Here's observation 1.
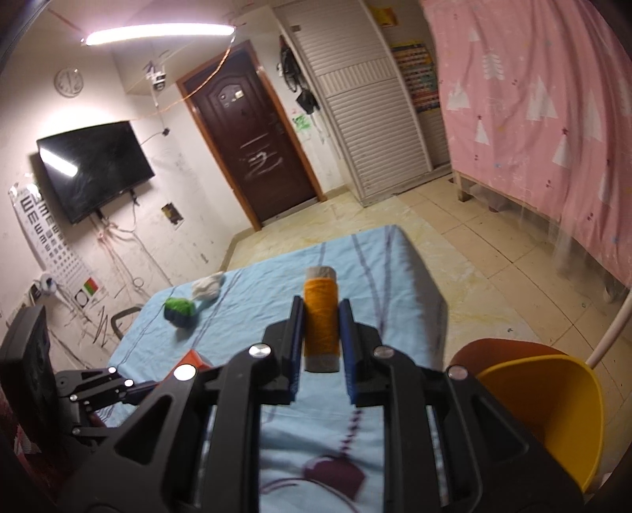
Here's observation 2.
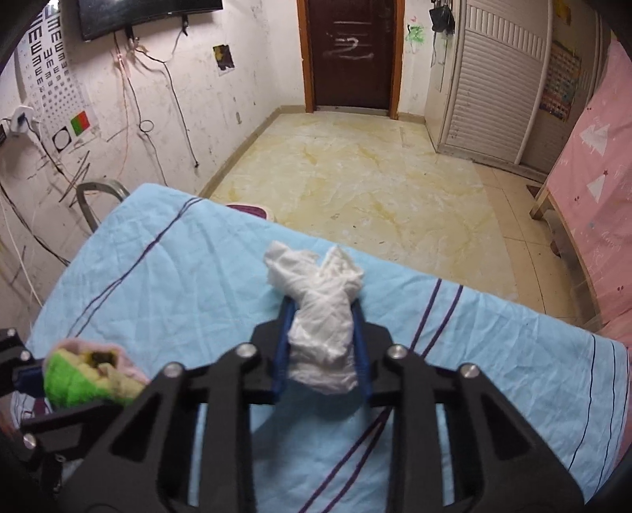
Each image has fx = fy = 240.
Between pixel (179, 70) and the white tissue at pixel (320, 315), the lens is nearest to the white tissue at pixel (320, 315).
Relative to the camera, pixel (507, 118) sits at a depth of 1.2 meters.
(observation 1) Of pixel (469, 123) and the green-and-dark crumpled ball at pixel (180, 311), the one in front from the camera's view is the green-and-dark crumpled ball at pixel (180, 311).
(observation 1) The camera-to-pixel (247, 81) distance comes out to 2.1 meters.
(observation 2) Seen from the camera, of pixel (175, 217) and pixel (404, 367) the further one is pixel (175, 217).
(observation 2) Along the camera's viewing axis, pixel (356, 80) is 1.9 meters out.
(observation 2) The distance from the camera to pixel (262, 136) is 1.9 meters.
